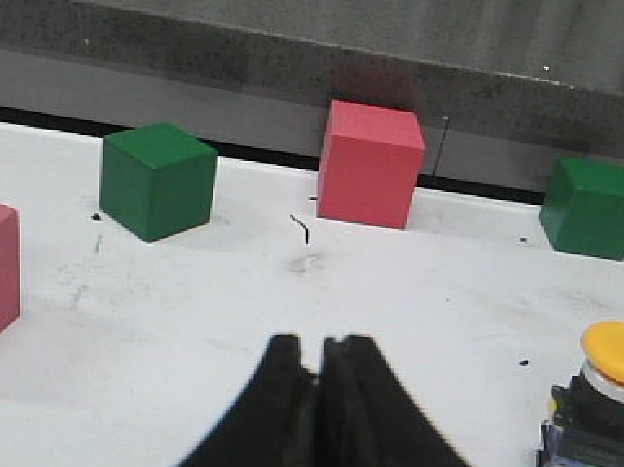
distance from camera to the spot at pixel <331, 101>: 55.5 centimetres
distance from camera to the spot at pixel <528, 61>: 58.0 centimetres
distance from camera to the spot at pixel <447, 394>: 38.9 centimetres
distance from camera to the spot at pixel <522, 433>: 37.5 centimetres
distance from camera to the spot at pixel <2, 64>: 55.2 centimetres
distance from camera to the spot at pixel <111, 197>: 47.1 centimetres
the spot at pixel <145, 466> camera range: 32.2 centimetres
